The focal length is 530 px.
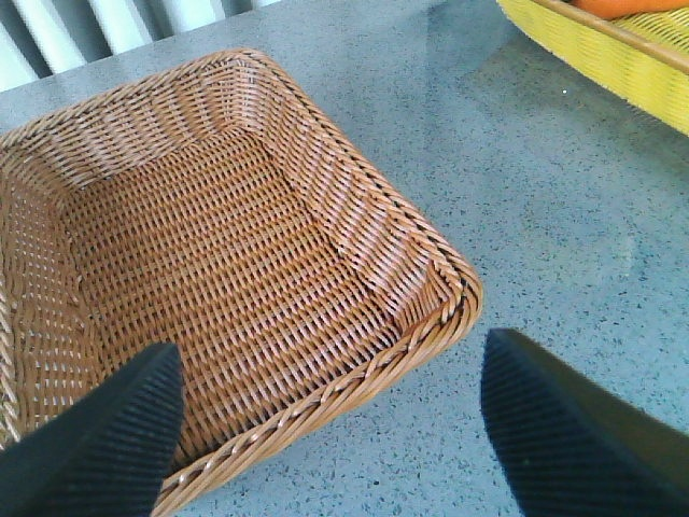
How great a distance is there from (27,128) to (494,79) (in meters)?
0.409

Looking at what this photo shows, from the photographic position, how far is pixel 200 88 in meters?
0.462

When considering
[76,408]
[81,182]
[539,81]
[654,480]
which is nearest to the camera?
[654,480]

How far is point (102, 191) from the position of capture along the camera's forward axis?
1.444 ft

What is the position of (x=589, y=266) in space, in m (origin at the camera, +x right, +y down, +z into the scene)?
(0.161, 0.021, 0.351)

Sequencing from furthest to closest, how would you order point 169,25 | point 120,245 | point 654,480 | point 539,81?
point 169,25, point 539,81, point 120,245, point 654,480

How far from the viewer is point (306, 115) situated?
0.393m

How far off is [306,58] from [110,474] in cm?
55.0

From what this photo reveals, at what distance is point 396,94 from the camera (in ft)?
1.683

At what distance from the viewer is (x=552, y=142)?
43.5cm

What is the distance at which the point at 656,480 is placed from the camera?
2.44 inches

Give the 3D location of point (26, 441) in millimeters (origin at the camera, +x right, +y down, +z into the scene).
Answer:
(-45, 29, 74)

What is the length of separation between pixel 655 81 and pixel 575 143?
7.0 centimetres

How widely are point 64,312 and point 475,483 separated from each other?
266 mm

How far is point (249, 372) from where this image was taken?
31.4cm

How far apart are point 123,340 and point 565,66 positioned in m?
0.450

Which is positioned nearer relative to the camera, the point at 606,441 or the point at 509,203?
the point at 606,441

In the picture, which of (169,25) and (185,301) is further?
(169,25)

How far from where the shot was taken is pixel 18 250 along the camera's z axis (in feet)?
1.152

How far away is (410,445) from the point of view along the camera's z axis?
289 millimetres

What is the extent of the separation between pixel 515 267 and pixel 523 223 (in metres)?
0.042

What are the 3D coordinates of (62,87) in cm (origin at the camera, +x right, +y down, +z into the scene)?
(-31.7, -16.5, 59.9)
